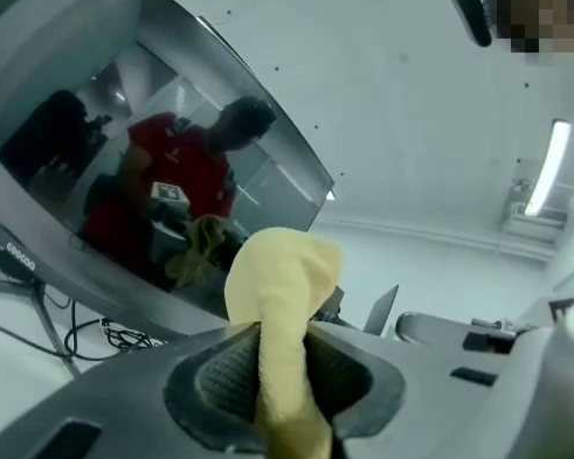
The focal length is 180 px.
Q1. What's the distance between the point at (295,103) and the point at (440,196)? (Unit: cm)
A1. Roughly 287.7 cm.

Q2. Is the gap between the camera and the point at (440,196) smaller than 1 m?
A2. No.

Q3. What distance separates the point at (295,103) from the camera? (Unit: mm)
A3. Roughly 2497 mm.

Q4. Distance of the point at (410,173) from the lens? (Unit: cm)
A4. Roughly 248.8 cm.

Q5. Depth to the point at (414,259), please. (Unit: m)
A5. Roughly 2.662 m.

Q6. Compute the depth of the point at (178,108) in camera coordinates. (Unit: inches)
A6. Roughly 6.3 in.

